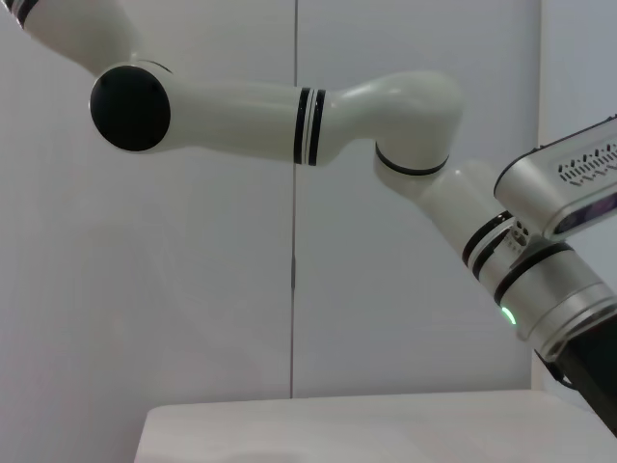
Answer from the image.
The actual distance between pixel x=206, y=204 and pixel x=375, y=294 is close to 10.8 inches.
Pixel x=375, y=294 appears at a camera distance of 33.6 inches.
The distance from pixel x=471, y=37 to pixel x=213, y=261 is 19.5 inches.
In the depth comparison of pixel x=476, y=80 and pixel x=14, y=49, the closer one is pixel x=14, y=49.
